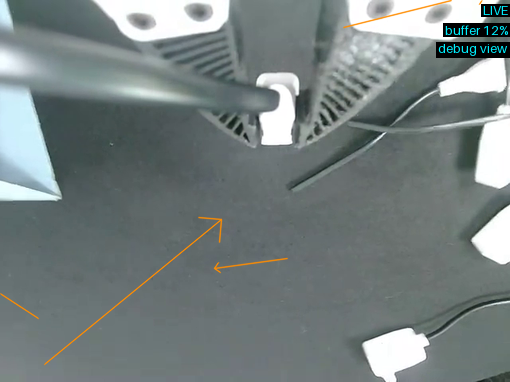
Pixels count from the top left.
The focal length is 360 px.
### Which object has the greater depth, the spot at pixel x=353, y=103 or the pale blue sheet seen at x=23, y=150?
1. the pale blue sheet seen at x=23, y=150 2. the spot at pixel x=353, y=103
1

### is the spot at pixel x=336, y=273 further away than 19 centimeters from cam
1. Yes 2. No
1

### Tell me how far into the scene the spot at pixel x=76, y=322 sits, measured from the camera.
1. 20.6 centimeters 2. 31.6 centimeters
2

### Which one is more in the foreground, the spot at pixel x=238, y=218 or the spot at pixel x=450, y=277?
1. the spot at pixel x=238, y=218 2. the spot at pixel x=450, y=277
1

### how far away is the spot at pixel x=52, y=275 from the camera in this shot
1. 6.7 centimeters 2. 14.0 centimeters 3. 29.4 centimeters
3

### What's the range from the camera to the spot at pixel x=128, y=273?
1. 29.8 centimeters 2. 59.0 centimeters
1

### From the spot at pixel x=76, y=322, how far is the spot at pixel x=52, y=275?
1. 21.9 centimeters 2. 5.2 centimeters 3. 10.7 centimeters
2

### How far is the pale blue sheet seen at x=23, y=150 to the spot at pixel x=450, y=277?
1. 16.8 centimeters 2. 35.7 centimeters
2

